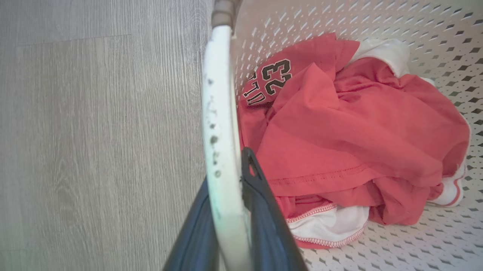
**I'm curious how wide the red garment at (356, 134) is.**
226 mm

**how far away is the laundry basket at (259, 26) from the camera in this shot**
149 mm

